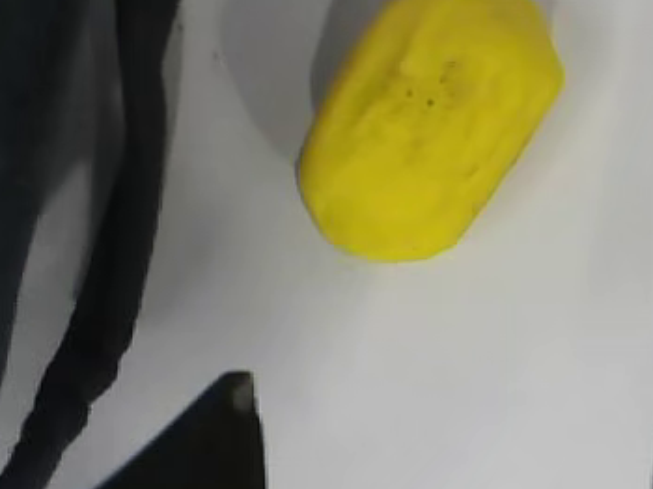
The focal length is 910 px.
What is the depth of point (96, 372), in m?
0.237
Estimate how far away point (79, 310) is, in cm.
23.7
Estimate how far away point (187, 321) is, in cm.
24.9
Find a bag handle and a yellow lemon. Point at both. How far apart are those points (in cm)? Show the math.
Bag handle: at (111, 279), depth ≈ 23.6 cm
Yellow lemon: at (446, 86), depth ≈ 18.5 cm
Offset across the image ≈ 9.6 cm
Depth offset = 23.6 - 18.5 = 5.1 cm
Straight-line distance = sqrt(offset across the image^2 + depth offset^2) = sqrt(9.6^2 + 5.1^2) = 10.9 cm
